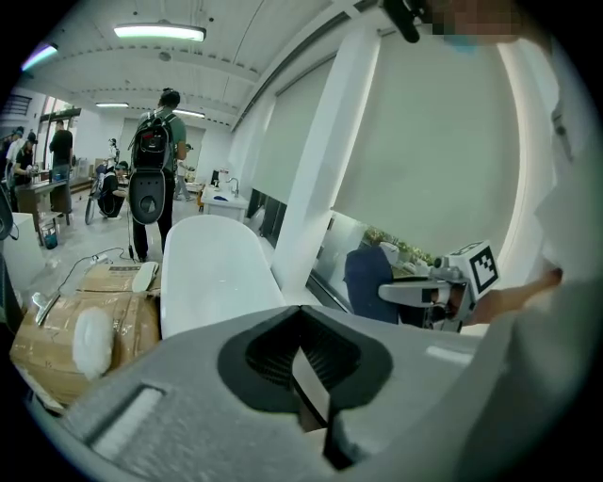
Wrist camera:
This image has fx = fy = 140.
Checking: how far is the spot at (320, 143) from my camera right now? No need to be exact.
66 cm
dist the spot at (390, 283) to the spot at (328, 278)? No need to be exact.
97 cm
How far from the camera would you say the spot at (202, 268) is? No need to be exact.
93 cm
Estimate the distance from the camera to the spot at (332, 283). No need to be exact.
108 cm
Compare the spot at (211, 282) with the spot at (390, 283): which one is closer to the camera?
the spot at (390, 283)
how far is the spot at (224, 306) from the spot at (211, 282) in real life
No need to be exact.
22 cm
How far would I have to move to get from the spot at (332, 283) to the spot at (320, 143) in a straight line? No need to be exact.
97 cm
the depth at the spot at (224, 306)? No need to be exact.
90 cm
